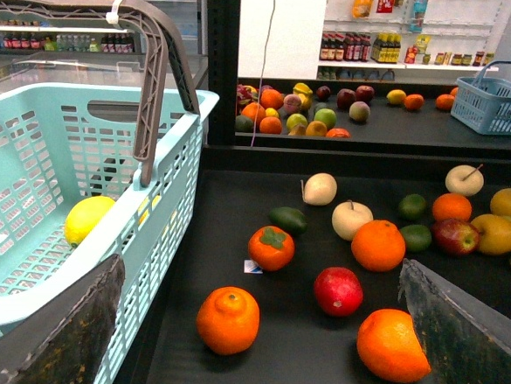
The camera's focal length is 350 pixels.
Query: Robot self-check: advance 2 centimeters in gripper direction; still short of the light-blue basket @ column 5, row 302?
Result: yes
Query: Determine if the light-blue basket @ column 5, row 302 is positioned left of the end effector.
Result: yes
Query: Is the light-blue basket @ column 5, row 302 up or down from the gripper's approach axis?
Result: down
